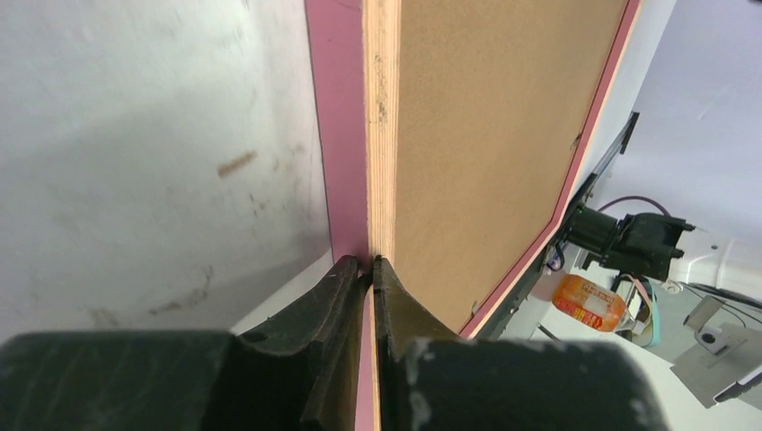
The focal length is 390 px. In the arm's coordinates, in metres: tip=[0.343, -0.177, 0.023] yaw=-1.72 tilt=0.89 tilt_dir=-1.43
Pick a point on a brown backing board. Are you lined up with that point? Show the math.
Brown backing board: at (503, 58)
Going straight down, the gripper lands at: (338, 247)
Error right in the picture ≈ 0.116 m
Error up in the picture ≈ 0.051 m
Picture right, in the arm's axes = (cos(yaw), sin(yaw)) = (cos(-1.72), sin(-1.72)) = (-0.149, -0.989)
Picture up, in the arm's axes = (-sin(yaw), cos(yaw)) = (0.989, -0.149)
Move = error right × picture right + error up × picture up = 0.116 × (-0.149, -0.989) + 0.051 × (0.989, -0.149) = (0.033, -0.122) m
New position = tip + move = (0.343, -0.177) + (0.033, -0.122) = (0.376, -0.299) m
Distance to move = √(0.033² + (-0.122)²) = 0.126 m
Lined up (within 0.02 m)? 0.126 ≥ 0.02, so no
